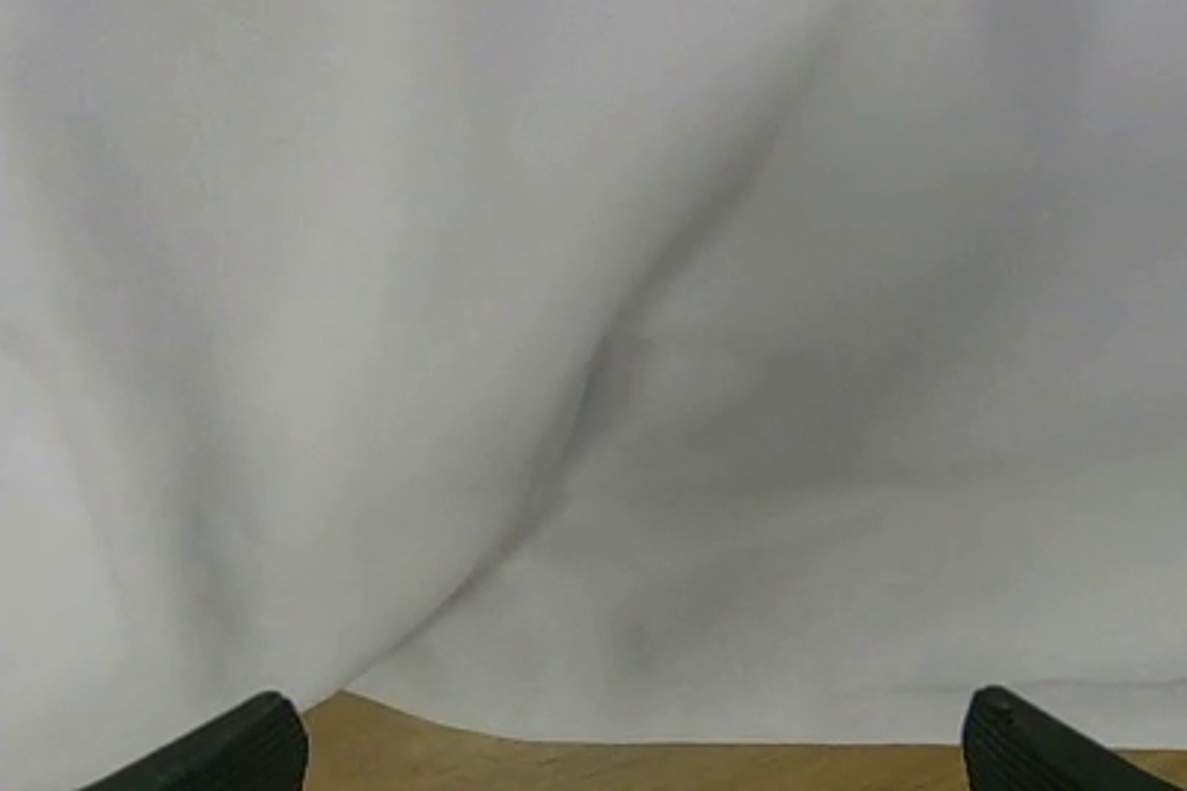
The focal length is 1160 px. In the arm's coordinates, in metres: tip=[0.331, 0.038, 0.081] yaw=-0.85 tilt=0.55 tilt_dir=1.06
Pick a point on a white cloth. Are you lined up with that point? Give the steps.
White cloth: pixel (568, 295)
Going straight down, the gripper lands at: (713, 543)
Gap right in the picture ≈ -0.025 m
Gap up in the picture ≈ 0.044 m
Picture right, in the arm's axes = (cos(yaw), sin(yaw)) = (cos(-0.85), sin(-0.85)) = (0.660, -0.751)
Picture up, in the arm's axes = (-sin(yaw), cos(yaw)) = (0.751, 0.660)
Move = gap right * picture right + gap up * picture up = -0.025 * (0.660, -0.751) + 0.044 * (0.751, 0.660) = (0.017, 0.048) m
Target = tip + move = (0.331, 0.038) + (0.017, 0.048) = (0.348, 0.086) m
Distance to move = sqrt(0.017^2 + 0.048^2) = 0.051 m
Lined up (within 0.02 m)? 0.051 >= 0.02, so no
